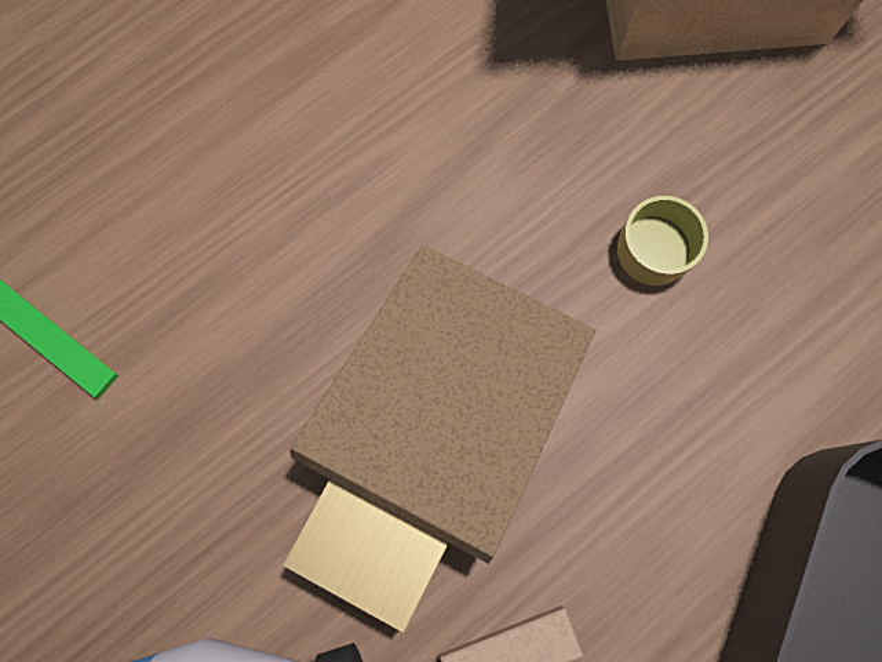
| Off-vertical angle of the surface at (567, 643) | 89 degrees |
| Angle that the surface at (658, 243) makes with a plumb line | 90 degrees |
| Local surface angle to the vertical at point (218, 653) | 15 degrees |
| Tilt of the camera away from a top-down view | 13 degrees |
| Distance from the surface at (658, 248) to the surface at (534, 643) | 17 centimeters |
